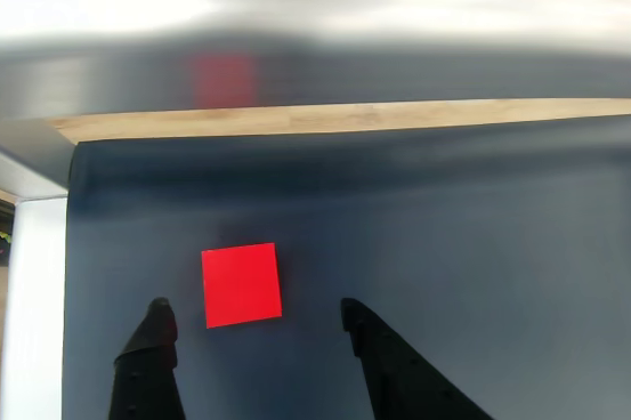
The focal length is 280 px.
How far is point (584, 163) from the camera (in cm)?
18.8
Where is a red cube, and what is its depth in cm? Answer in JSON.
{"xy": [241, 283], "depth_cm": 11.3}
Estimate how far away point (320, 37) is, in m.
0.074
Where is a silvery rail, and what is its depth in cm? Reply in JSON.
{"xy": [300, 38], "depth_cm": 7.4}
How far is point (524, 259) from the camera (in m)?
0.165
